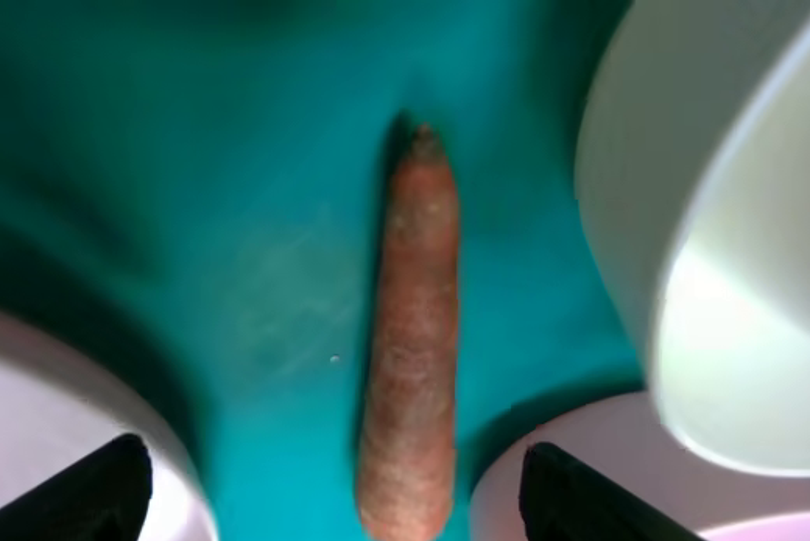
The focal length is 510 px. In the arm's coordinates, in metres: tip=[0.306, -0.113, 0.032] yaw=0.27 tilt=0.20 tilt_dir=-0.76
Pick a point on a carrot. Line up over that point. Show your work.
Carrot: pixel (407, 434)
Spot straight below the gripper: (318, 324)
Offset right in the image ≈ 0.019 m
Offset up in the image ≈ -0.017 m
Image right, in the arm's axes = (cos(yaw), sin(yaw)) = (cos(0.27), sin(0.27)) = (0.964, 0.267)
Image up, in the arm's axes = (-sin(yaw), cos(yaw)) = (-0.267, 0.964)
Move = offset right × image right + offset up × image up = 0.019 × (0.964, 0.267) + (-0.017) × (-0.267, 0.964) = (0.023, -0.011) m
Target = tip + move = (0.306, -0.113) + (0.023, -0.011) = (0.329, -0.124) m
Length of the move = √(0.023² + (-0.011)²) = 0.025 m
Lined up to begin with (within 0.02 m)? 0.025 ≥ 0.02, so no
